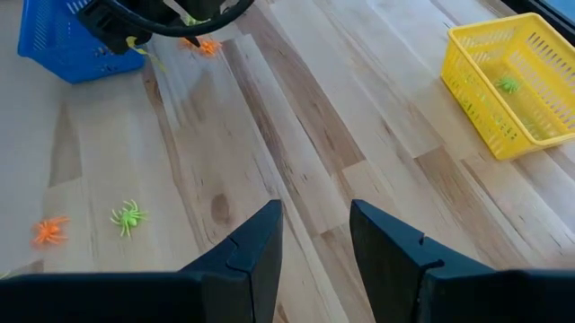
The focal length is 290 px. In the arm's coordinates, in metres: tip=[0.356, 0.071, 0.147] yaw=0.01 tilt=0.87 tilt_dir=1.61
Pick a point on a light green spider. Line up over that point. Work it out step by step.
Light green spider: pixel (508, 83)
Spot straight below the gripper: (312, 274)
Gap right in the picture ≈ 0.236 m
Gap up in the picture ≈ 0.211 m
Picture right, in the arm's axes = (cos(yaw), sin(yaw)) = (cos(0.01), sin(0.01)) = (1.000, 0.010)
Picture up, in the arm's axes = (-sin(yaw), cos(yaw)) = (-0.010, 1.000)
Move = gap right · picture right + gap up · picture up = 0.236 · (1.000, 0.010) + 0.211 · (-0.010, 1.000) = (0.234, 0.213) m
Goal = tip + move = (0.356, 0.071) + (0.234, 0.213) = (0.590, 0.284) m
Distance to move = √(0.234² + 0.213²) = 0.316 m
Lined up to begin with (within 0.02 m)? 0.316 ≥ 0.02, so no
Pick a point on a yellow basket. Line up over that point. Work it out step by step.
Yellow basket: pixel (512, 48)
Spot straight below the gripper: (312, 274)
Gap right in the picture ≈ 0.244 m
Gap up in the picture ≈ 0.250 m
Picture right, in the arm's axes = (cos(yaw), sin(yaw)) = (cos(0.01), sin(0.01)) = (1.000, 0.010)
Picture up, in the arm's axes = (-sin(yaw), cos(yaw)) = (-0.010, 1.000)
Move = gap right · picture right + gap up · picture up = 0.244 · (1.000, 0.010) + 0.250 · (-0.010, 1.000) = (0.241, 0.252) m
Goal = tip + move = (0.356, 0.071) + (0.241, 0.252) = (0.597, 0.323) m
Distance to move = √(0.241² + 0.252²) = 0.349 m
Lined up to begin with (within 0.02 m)? 0.349 ≥ 0.02, so no
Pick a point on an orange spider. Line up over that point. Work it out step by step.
Orange spider: pixel (48, 230)
Spot straight below the gripper: (312, 274)
Gap right in the picture ≈ -0.239 m
Gap up in the picture ≈ 0.036 m
Picture right, in the arm's axes = (cos(yaw), sin(yaw)) = (cos(0.01), sin(0.01)) = (1.000, 0.010)
Picture up, in the arm's axes = (-sin(yaw), cos(yaw)) = (-0.010, 1.000)
Move = gap right · picture right + gap up · picture up = -0.239 · (1.000, 0.010) + 0.036 · (-0.010, 1.000) = (-0.239, 0.034) m
Goal = tip + move = (0.356, 0.071) + (-0.239, 0.034) = (0.117, 0.105) m
Distance to move = √((-0.239)² + 0.034²) = 0.241 m
Lined up to begin with (within 0.02 m)? 0.241 ≥ 0.02, so no
